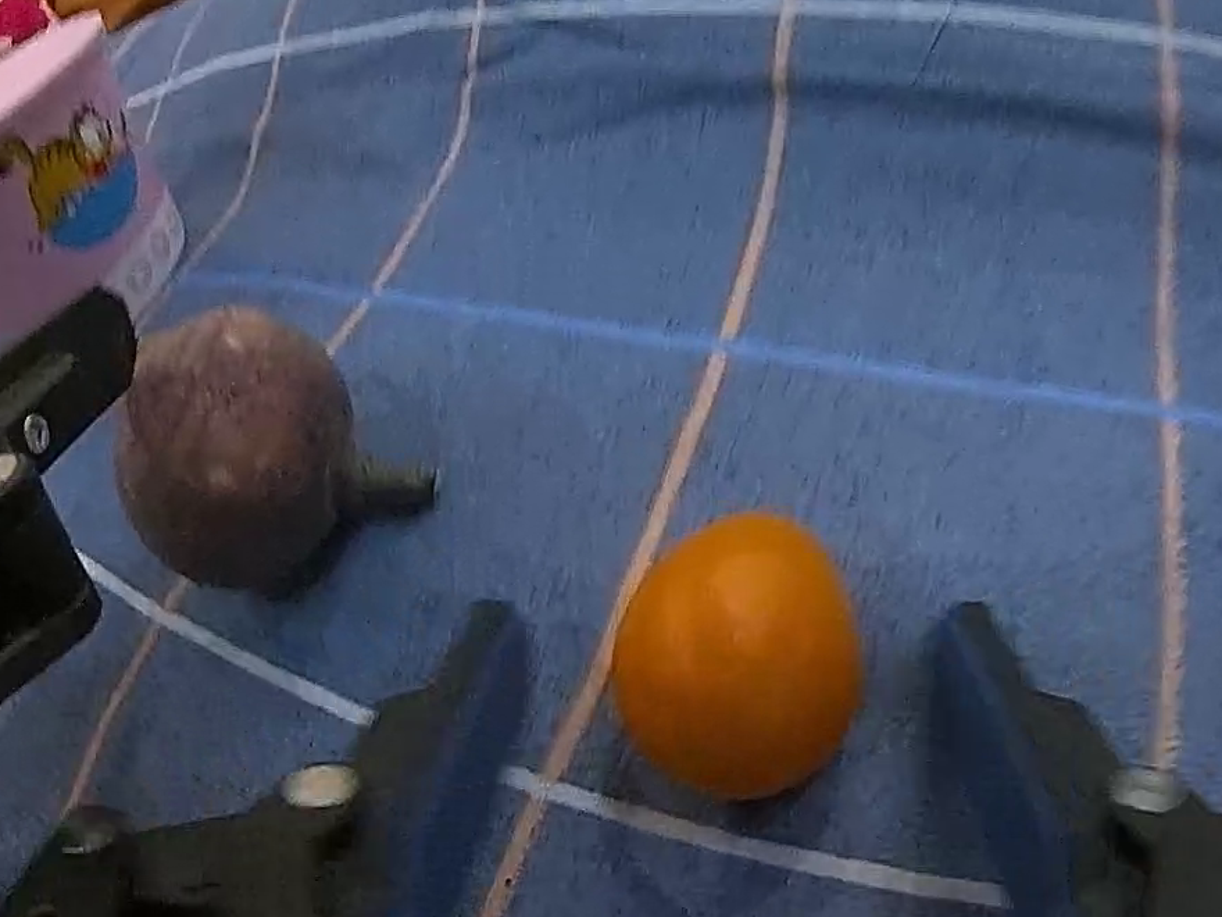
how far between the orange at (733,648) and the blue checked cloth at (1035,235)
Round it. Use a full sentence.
The Euclidean distance from the orange at (733,648) to the blue checked cloth at (1035,235) measures 5 inches.
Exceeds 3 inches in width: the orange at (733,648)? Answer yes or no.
no
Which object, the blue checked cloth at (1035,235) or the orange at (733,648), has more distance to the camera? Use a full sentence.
Ranking the blue checked cloth at (1035,235) and the orange at (733,648) by depth, the farther comes out as the blue checked cloth.
